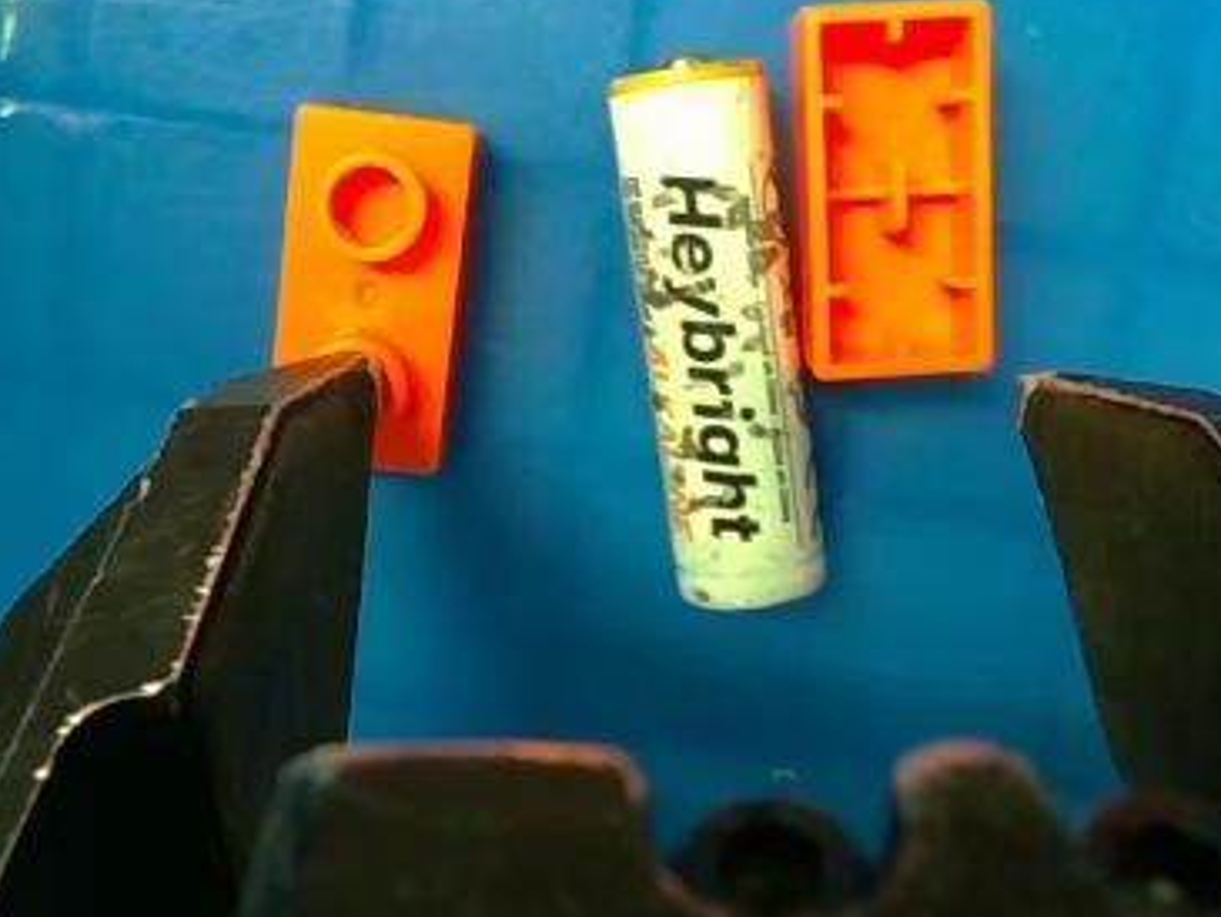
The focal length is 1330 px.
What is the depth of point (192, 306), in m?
0.125
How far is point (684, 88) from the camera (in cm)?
11.4
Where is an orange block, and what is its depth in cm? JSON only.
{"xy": [379, 182], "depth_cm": 11.7}
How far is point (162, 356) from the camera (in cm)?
12.5
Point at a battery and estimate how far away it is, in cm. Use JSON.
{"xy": [690, 122], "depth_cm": 11.5}
